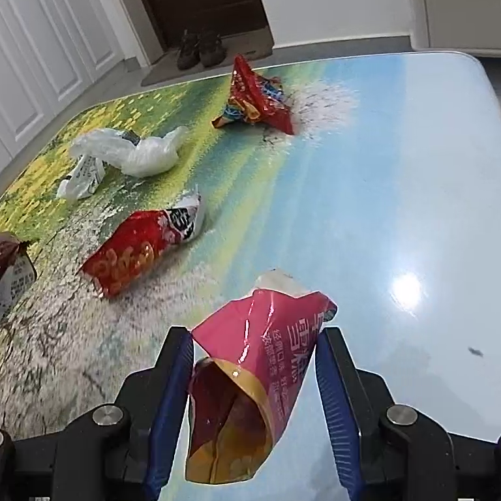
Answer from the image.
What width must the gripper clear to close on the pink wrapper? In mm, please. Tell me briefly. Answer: Just about 29 mm.
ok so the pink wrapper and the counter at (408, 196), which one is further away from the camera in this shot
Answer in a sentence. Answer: The counter, it's more distant.
